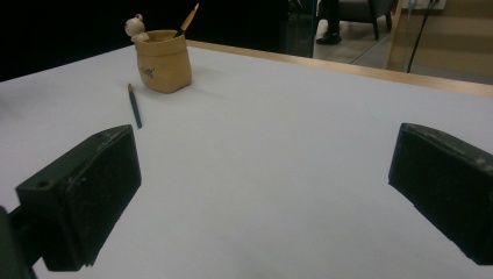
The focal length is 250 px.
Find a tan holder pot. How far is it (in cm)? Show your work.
Pixel: (163, 61)
Edges: (139, 65), (187, 57)
Apparent span = sqrt((187 - 139)^2 + (65 - 57)^2) = 49 px
True span: about 7.3 cm
Depth = focal length * true span / apparent span = 250 * 7.3 / 49 = 37.2 cm
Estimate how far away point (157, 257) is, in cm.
17.1
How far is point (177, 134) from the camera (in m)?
0.294
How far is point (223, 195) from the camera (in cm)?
21.2
